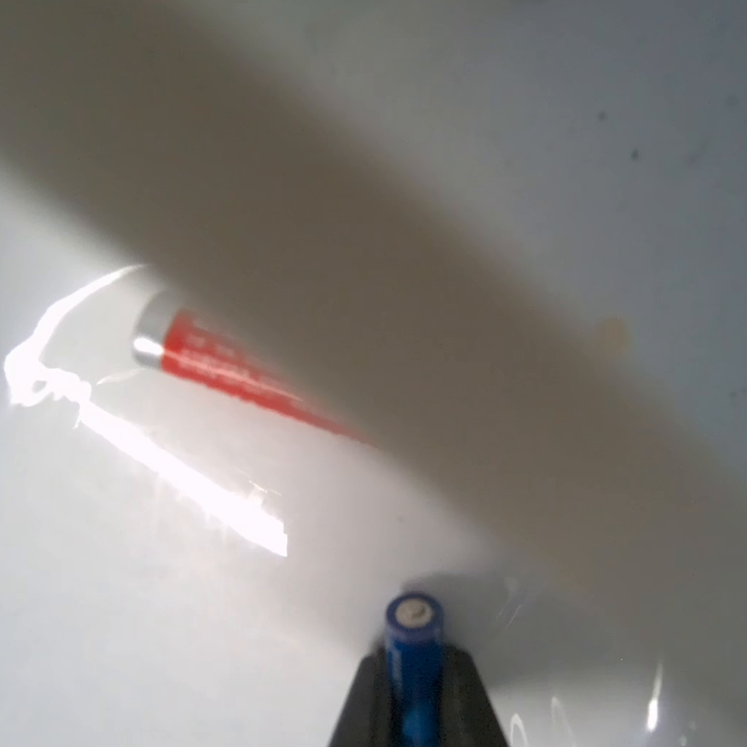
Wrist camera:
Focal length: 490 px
Tell me how to nudge the arm so it's aiming right at the red battery near 229,373. A rough figure will do.

Left 3 cm, up 6 cm

In the robot's wrist image, does the tool tip move up or down to aim at the blue battery near 413,633?

Up

